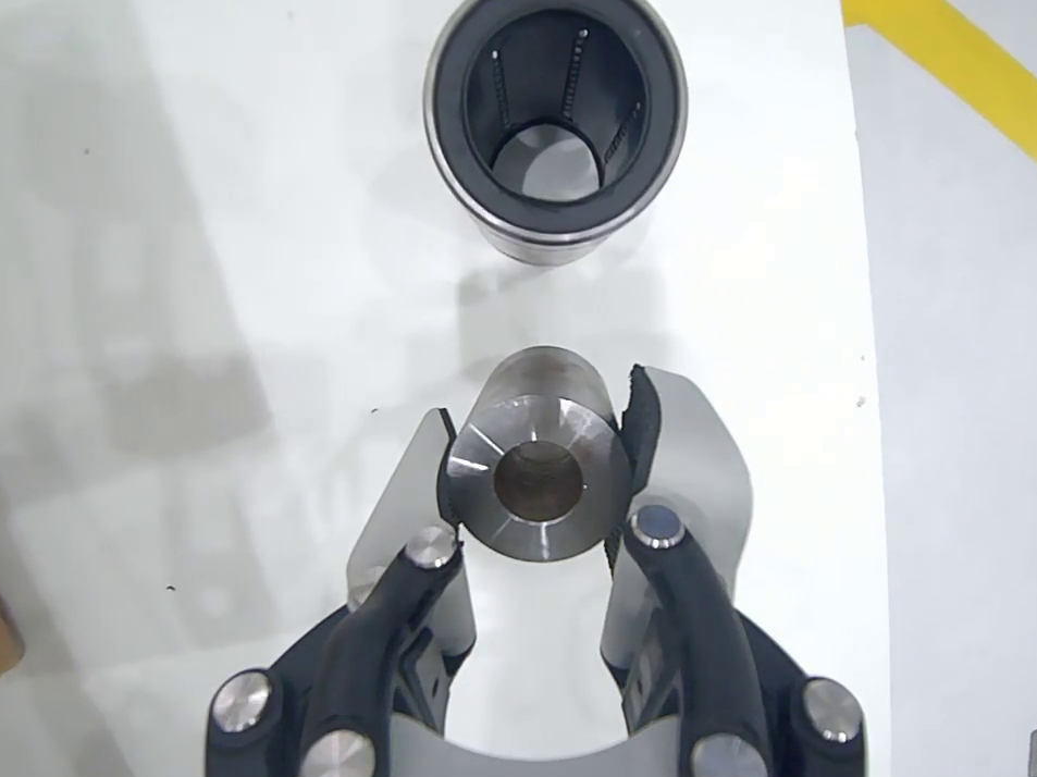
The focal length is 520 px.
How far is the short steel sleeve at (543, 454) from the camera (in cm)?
10.1
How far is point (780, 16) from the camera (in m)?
0.153
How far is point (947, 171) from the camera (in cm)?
71.7
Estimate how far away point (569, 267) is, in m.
0.170
